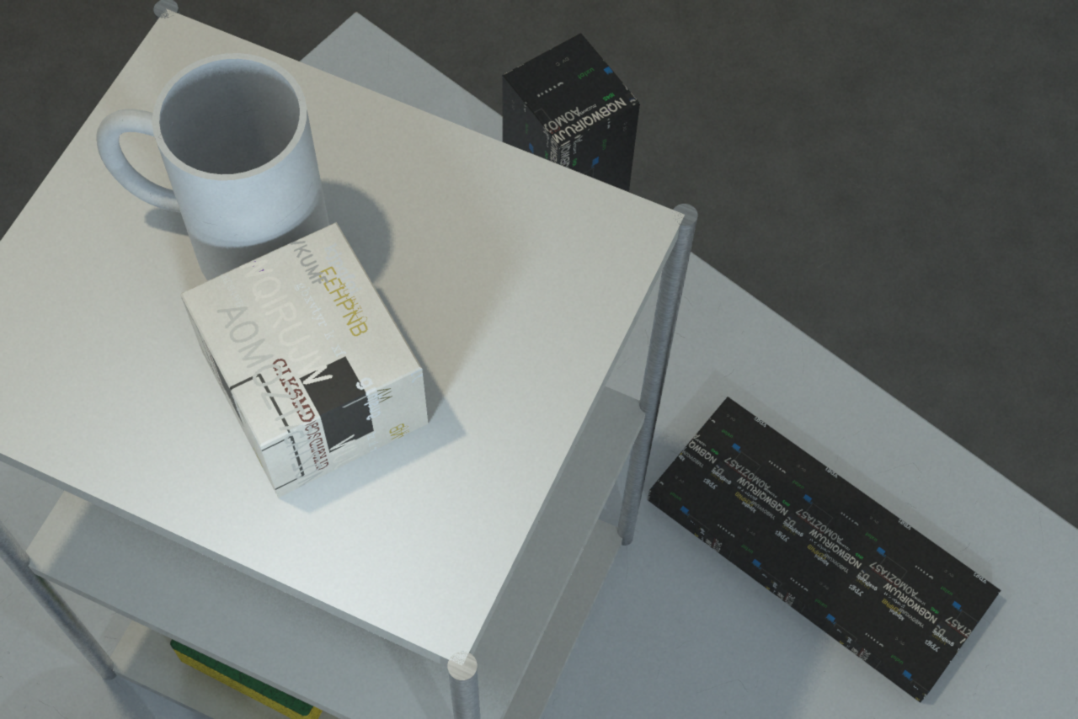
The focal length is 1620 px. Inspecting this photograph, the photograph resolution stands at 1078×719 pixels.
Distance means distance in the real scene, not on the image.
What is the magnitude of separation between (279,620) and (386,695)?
0.077 meters

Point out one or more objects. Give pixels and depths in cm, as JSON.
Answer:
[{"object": "box", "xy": [824, 547], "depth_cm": 118.1}]

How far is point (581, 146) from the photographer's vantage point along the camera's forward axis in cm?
114.2

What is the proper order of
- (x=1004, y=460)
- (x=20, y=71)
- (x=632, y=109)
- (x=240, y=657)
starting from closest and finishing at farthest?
(x=240, y=657) < (x=632, y=109) < (x=1004, y=460) < (x=20, y=71)

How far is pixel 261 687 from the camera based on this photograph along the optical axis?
43.20 inches

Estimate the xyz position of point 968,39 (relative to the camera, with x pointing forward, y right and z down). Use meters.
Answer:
(2.195, 0.583, -0.434)

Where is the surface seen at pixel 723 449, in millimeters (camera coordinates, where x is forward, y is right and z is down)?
(1215, 139, 67)

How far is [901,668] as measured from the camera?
1142 mm

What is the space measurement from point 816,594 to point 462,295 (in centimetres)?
50.1

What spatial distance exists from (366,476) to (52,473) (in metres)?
0.141

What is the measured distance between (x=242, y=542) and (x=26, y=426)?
0.383 ft

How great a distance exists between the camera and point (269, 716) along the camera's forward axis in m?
1.129

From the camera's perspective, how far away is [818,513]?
3.915 ft

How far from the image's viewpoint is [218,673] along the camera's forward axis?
1.109 metres

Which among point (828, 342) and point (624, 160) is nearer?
point (624, 160)

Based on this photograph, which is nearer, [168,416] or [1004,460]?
[168,416]

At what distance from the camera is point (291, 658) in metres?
0.919

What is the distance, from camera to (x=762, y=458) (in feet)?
3.976
